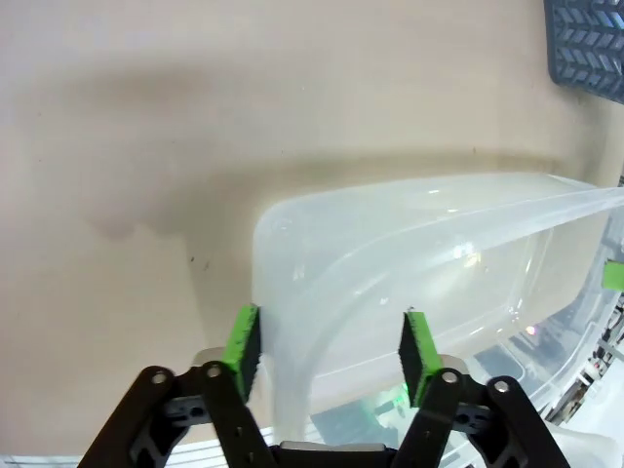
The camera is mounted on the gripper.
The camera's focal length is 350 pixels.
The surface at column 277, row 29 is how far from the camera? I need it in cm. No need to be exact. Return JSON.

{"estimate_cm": 14}

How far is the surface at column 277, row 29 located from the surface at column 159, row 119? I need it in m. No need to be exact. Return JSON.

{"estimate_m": 0.07}

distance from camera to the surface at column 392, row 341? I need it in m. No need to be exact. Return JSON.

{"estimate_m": 0.26}

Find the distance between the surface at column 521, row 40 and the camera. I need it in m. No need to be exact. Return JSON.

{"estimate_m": 0.20}

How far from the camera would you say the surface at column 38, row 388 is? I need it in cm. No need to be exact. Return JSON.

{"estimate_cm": 16}

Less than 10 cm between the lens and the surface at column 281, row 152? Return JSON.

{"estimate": false}

